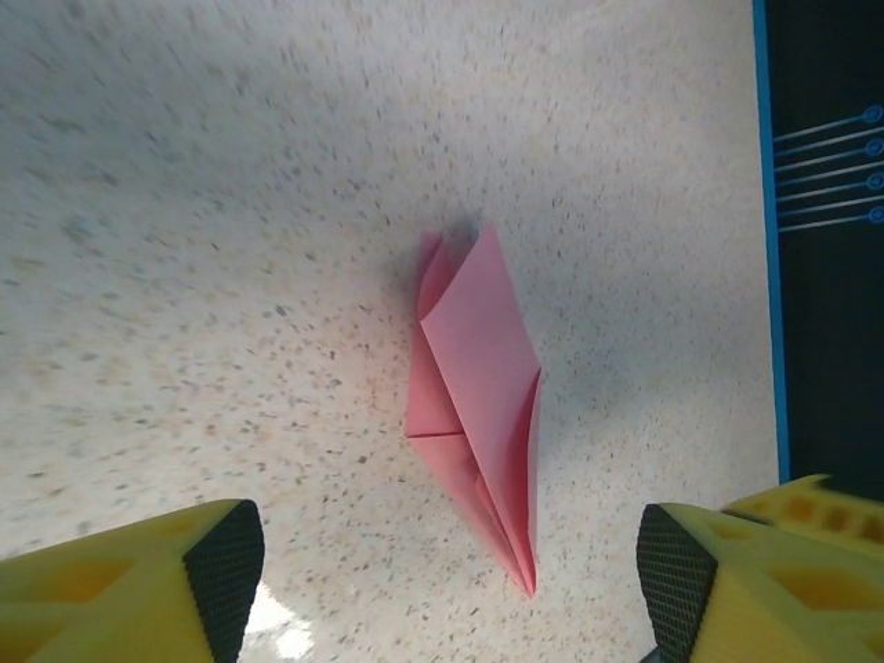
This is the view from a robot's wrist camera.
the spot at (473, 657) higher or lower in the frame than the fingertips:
Lower.
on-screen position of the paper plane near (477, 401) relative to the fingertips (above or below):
Above.
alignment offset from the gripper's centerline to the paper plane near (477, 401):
Right 14 mm; down 88 mm.
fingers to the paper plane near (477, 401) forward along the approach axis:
167 mm.
